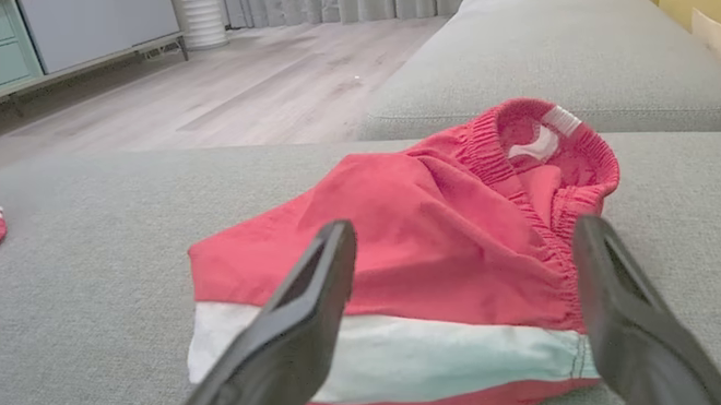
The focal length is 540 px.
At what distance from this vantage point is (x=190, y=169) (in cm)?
52.1

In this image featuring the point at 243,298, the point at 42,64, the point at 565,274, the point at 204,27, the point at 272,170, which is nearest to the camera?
the point at 565,274

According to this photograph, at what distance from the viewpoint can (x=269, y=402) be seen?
0.07 metres

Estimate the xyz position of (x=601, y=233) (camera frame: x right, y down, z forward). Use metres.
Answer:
(0.044, 0.006, 0.093)

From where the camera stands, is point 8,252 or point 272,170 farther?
point 272,170

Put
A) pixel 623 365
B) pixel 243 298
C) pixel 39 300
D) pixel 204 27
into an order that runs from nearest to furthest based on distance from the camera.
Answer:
pixel 623 365 → pixel 243 298 → pixel 39 300 → pixel 204 27

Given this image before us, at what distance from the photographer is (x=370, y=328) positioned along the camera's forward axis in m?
0.20

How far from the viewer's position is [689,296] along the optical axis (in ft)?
0.80

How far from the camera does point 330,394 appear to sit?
208 millimetres

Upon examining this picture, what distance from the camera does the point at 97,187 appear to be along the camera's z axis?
515 mm

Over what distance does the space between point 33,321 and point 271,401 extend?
1.036 feet

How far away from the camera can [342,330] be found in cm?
20.8

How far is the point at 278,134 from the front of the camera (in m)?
1.83

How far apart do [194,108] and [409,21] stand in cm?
193.0

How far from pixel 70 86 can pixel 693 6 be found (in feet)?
9.68

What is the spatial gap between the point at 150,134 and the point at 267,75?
2.609 ft

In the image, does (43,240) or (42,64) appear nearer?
(43,240)

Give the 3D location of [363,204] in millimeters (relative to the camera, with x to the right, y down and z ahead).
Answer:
(2, 1, 233)

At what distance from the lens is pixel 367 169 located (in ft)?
0.78

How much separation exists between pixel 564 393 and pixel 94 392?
218mm

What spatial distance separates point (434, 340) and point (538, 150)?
156 mm

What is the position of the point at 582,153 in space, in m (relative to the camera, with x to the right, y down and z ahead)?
(0.130, -0.029, 0.299)
